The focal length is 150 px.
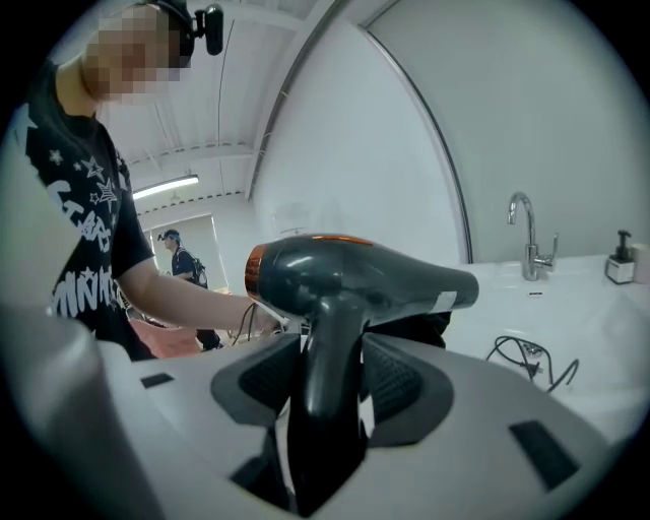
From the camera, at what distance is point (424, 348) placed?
0.222 ft

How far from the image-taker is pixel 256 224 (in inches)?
147.65

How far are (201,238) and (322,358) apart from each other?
4350 mm

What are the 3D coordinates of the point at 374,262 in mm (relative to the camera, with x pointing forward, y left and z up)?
(104, -32, -3)

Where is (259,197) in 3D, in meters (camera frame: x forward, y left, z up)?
(2.872, 1.412, 1.240)

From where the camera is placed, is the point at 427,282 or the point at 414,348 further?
the point at 427,282

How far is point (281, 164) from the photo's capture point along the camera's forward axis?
1634mm

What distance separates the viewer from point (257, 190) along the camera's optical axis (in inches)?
114.98

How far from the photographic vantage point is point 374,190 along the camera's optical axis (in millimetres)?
744

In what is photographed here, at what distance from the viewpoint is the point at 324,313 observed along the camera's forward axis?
0.096m

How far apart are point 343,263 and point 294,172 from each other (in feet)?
5.334

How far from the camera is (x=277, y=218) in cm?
98.2

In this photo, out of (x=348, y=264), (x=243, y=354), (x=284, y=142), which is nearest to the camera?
(x=243, y=354)

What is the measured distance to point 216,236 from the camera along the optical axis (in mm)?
3257

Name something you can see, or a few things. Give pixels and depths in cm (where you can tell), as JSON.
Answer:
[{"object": "white sticker", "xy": [447, 300]}, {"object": "hair dryer", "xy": [355, 279], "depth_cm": 10.0}]

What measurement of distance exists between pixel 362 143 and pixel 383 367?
3.122ft

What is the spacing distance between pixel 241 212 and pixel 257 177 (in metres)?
1.251

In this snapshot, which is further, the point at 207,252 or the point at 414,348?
the point at 207,252
